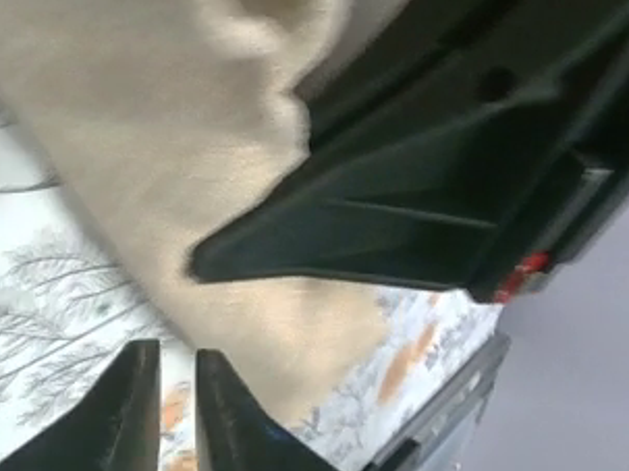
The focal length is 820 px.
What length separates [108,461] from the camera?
0.285ft

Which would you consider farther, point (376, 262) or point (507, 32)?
point (376, 262)

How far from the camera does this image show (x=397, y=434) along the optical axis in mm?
550

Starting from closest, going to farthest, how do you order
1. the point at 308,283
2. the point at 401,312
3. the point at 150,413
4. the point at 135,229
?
the point at 150,413
the point at 135,229
the point at 308,283
the point at 401,312

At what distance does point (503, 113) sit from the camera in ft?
0.652

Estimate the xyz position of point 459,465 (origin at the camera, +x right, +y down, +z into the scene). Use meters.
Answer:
(0.137, 0.222, 0.807)

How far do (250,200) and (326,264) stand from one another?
0.117 feet

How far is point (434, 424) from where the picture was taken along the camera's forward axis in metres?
0.629

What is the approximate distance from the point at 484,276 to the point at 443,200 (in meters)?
0.029

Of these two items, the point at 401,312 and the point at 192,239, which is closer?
the point at 192,239

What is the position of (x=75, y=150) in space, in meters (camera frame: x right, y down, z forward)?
(-0.047, -0.017, 0.156)

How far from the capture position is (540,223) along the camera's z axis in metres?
0.216

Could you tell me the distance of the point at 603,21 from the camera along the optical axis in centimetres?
18.2

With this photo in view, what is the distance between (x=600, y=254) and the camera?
2.243ft

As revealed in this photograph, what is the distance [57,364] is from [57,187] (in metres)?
0.048

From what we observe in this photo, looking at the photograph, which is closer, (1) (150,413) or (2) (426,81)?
(1) (150,413)

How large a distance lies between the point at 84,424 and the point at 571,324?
66.5 centimetres

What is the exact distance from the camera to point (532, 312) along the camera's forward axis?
0.731 metres

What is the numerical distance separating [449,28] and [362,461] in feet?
1.128

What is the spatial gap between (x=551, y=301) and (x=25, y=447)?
67.0 centimetres

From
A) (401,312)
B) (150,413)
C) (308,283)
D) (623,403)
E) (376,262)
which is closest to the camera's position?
(150,413)

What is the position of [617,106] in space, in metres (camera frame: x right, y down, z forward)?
(0.071, -0.030, 0.207)

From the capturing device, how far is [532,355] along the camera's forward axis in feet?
2.440
